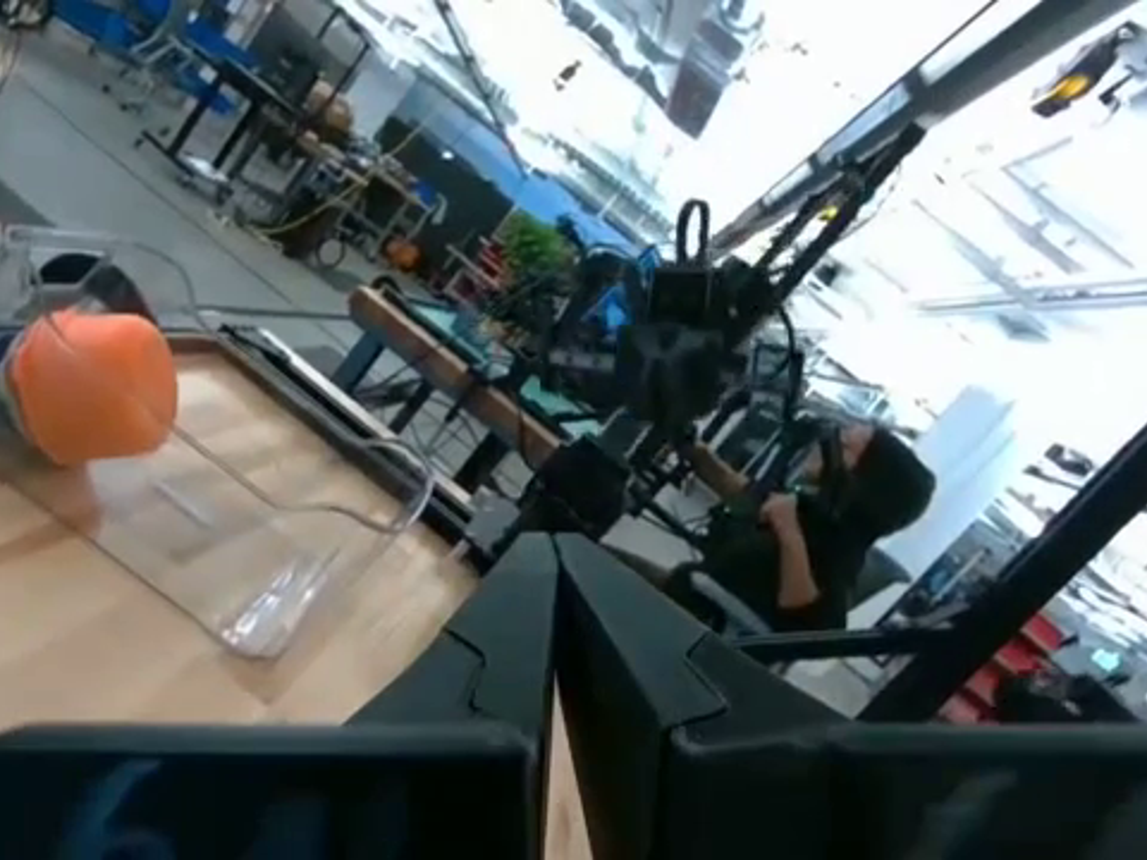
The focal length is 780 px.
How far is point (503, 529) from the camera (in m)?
0.773
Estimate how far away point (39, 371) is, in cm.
39.3
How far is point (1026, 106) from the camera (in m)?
2.961
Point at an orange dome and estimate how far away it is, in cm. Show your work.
Pixel: (91, 361)
Edges: (15, 397), (173, 370)
Apparent span = √((173 − 15)² + (397 − 370)²) = 160 px
Actual span ≈ 8.4 cm
Distance from the camera = focal length × actual span ÷ apparent span = 780 × 8.4 ÷ 160 = 41.0 cm
